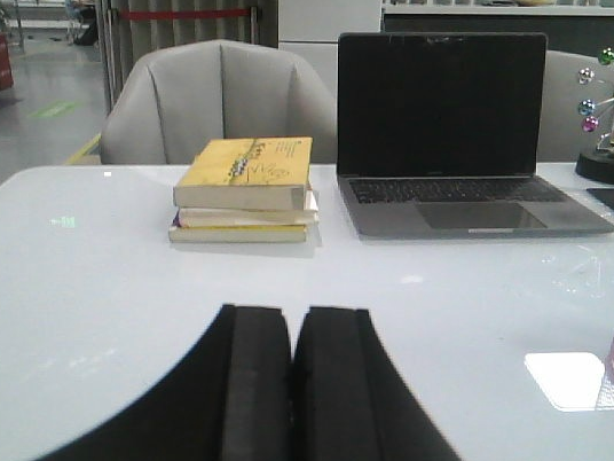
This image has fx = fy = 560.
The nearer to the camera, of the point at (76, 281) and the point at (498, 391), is the point at (498, 391).
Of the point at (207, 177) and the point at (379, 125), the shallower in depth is the point at (207, 177).
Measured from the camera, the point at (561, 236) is 66 centimeters away.
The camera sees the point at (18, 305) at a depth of 50 centimeters.
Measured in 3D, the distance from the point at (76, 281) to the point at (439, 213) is 42 centimeters.
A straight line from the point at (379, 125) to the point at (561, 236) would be 29 centimeters long.
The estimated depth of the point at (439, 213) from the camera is 70 centimeters.
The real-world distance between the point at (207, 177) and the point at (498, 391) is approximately 38 centimeters.
